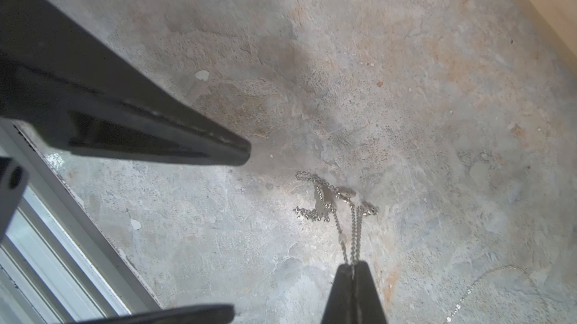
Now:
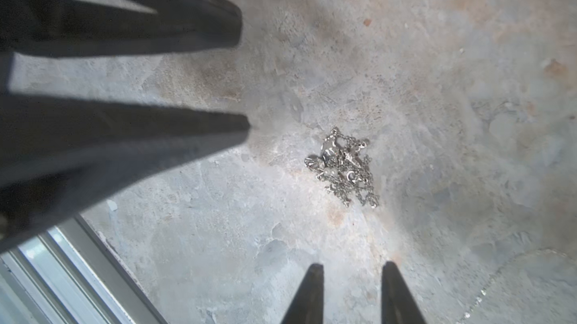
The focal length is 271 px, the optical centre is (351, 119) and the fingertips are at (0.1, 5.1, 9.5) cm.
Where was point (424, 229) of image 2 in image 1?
[417, 249]
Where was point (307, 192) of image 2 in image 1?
[322, 217]
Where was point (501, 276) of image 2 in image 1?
[475, 287]
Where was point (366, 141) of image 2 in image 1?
[374, 177]
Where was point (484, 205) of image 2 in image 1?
[464, 231]
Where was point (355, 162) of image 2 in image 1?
[364, 194]
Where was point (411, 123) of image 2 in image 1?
[411, 165]
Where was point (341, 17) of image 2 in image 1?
[359, 78]
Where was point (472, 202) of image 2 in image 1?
[455, 228]
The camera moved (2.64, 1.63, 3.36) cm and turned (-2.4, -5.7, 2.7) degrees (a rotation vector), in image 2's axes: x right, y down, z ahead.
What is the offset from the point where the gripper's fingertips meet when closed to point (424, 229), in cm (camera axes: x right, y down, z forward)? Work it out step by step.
Same point in image 1: (417, 249)
Lens distortion: small
With the camera's turn undone = (417, 249) rotated by (2.4, 5.7, -2.7) degrees = (451, 235)
Shift in x = 451 − 424 = 27 px
Pixels from centre = 451 − 351 = 100 px
Depth = (focal length × move right − pixels from centre × move ahead) / shift = (271 × 2.64 − 100 × 3.36) / 27 = (715.44 − 336) / 27 = 379.44 / 27 = 14.1 cm
Right of the camera ≈ 3.8 cm
Down from the camera ≈ 5.3 cm
Offset = (right, down, depth) − fingertips = (3.8, 5.3, 14.1) − (0.1, 5.1, 9.5) = (3.7, 0.2, 4.6) cm
Between the fingers? no
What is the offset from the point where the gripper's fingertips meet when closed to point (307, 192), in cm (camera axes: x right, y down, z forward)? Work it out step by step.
Same point in image 1: (322, 217)
Lens distortion: small
With the camera's turn undone = (322, 217) rotated by (2.4, 5.7, -2.7) degrees = (354, 205)
Shift in x = 354 − 307 = 47 px
Pixels from centre = 354 − 351 = 3 px
Depth = (focal length × move right − pixels from centre × move ahead) / shift = (271 × 2.64 − 3 × 3.36) / 47 = (715.44 − 10.08) / 47 = 705.36 / 47 = 15.0 cm
Right of the camera ≈ -2.4 cm
Down from the camera ≈ 3.8 cm
Offset = (right, down, depth) − fingertips = (-2.4, 3.8, 15.0) − (0.1, 5.1, 9.5) = (-2.5, -1.3, 5.5) cm
Between the fingers? no
